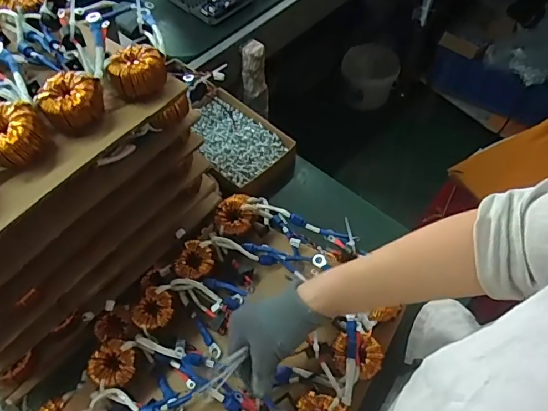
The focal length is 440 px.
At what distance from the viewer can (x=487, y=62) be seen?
165.2 cm

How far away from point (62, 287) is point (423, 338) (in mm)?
447

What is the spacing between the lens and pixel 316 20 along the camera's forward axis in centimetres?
155.6

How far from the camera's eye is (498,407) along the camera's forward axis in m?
0.274

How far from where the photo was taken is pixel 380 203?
2.222m

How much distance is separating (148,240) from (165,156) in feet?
0.441

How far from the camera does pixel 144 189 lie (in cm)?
58.1

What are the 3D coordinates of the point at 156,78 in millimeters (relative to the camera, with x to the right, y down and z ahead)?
(-130, -140, 484)

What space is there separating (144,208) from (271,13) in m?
0.691

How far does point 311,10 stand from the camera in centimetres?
149.8

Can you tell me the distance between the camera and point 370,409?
21.79 inches

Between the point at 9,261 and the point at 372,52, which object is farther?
the point at 372,52

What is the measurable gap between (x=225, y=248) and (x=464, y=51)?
1439mm

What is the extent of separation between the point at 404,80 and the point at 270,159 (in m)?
1.360

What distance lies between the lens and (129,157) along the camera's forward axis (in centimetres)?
51.7

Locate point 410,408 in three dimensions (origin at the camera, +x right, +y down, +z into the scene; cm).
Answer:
(11.0, 16.4, 35.8)

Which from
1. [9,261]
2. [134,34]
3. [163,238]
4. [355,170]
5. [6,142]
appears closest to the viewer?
[6,142]

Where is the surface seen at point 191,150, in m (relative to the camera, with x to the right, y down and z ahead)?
(-0.112, -0.075, 0.597)

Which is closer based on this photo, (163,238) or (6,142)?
(6,142)

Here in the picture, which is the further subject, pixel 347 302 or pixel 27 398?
pixel 27 398

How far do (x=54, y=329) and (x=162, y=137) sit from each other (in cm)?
28.1

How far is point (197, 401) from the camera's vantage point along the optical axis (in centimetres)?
54.0

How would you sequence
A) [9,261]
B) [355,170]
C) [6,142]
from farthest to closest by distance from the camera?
[355,170], [9,261], [6,142]
